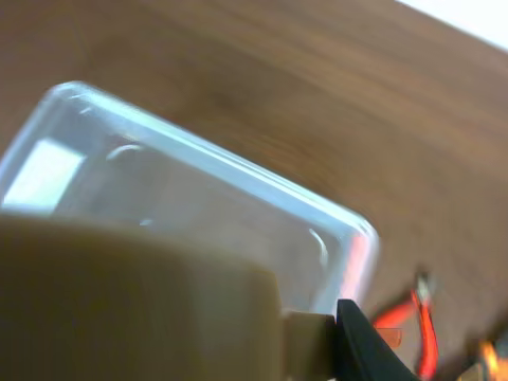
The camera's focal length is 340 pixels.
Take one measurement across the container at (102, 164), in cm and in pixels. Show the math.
Actual size: about 39.5 cm
Edges: (15, 139), (375, 258)
Size in pixels = sqrt((375 - 15)^2 + (258 - 139)^2) = 379 px
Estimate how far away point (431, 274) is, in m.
0.365
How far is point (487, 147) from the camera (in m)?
0.386
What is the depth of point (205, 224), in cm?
38.4
